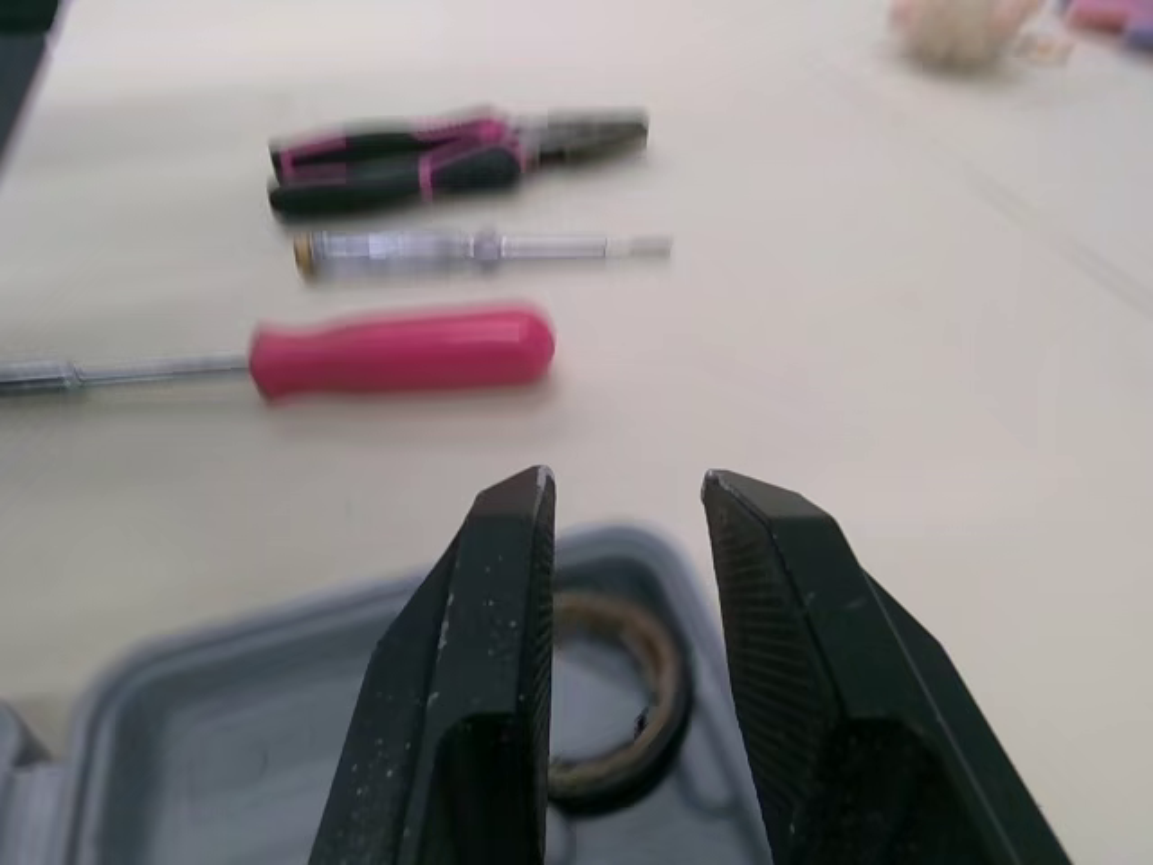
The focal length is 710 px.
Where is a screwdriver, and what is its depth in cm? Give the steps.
Location: (326, 253)
Edges: (296, 254), (669, 250)
Size in pixels = sqrt((669 - 296)^2 + (254 - 250)^2) = 373 px
Physical size ≈ 13.7 cm
Distance from the camera = focal length * physical size / size in pixels = 710 * 13.7 / 373 = 26.1 cm
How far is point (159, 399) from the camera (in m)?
0.213
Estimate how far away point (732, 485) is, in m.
0.090
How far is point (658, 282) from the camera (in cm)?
25.4
